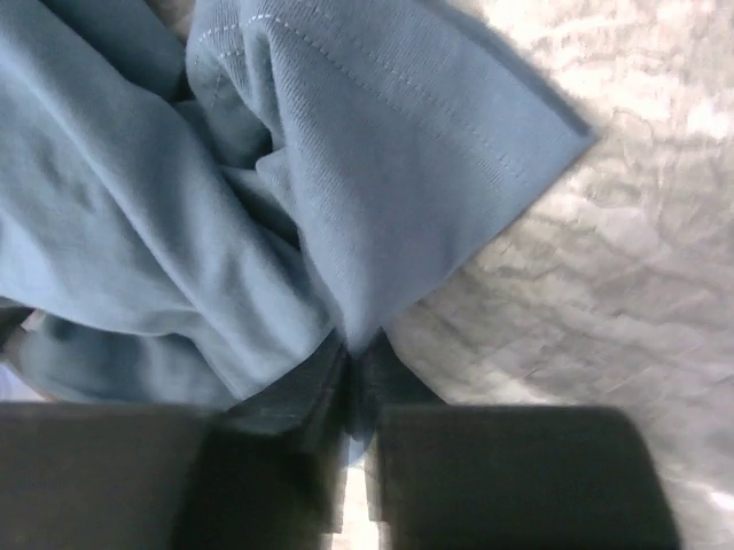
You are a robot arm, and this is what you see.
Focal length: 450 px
How far back from the lens is pixel [393, 59], in mm? A rough figure will do. Leave out the unit.
Answer: 105
does the camera sit more than 200 mm from pixel [607, 185]
(Y/N)
Answer: N
Report the depth value at pixel [320, 134]. (Unit: mm) A rough figure will do. Leave out the unit.
Answer: 109
How far back is pixel [264, 220] relative to pixel [709, 65], as seen by the camera, in mm? A rough figure will do. Leave out the unit.
Answer: 56
At what distance from the camera does pixel [526, 206] appear, in mm? A rough figure will do. Leave out the unit.
Answer: 115
Between pixel [709, 65] and pixel [661, 455], how far is it, in mm? A rough figure will do. Leave out the unit.
Answer: 85
What's the 3D distance pixel [526, 206] to pixel [264, 220], in mm? A rough figure will do. Leave out the unit.
Answer: 77
What's the distance to pixel [661, 455] from the camera position, in mm? A rough figure will do. Leave out the unit.
Answer: 31
